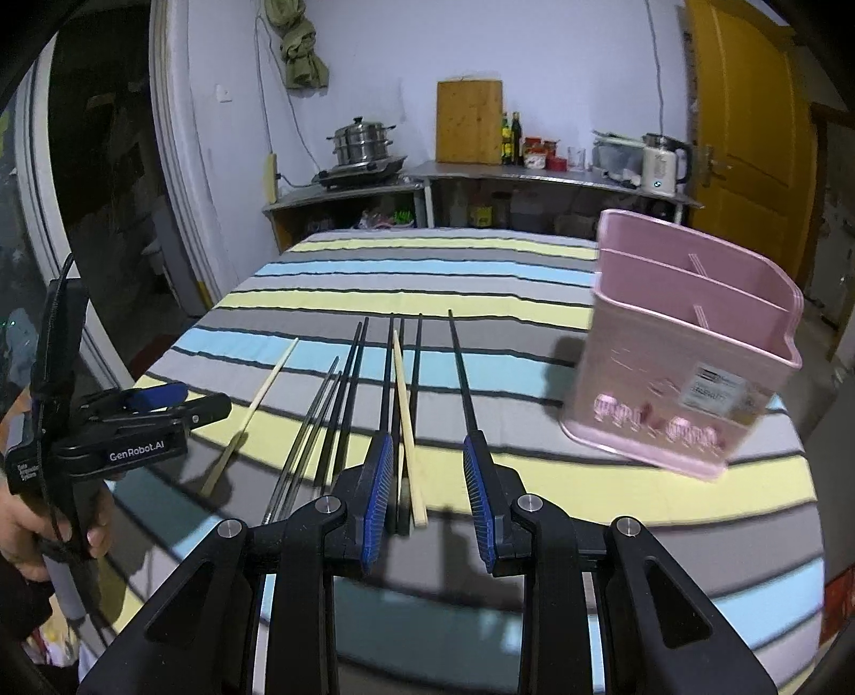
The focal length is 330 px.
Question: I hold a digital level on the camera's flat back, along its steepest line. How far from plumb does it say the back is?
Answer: 38°

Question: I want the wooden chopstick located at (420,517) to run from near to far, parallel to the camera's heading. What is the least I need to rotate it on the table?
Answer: 4°

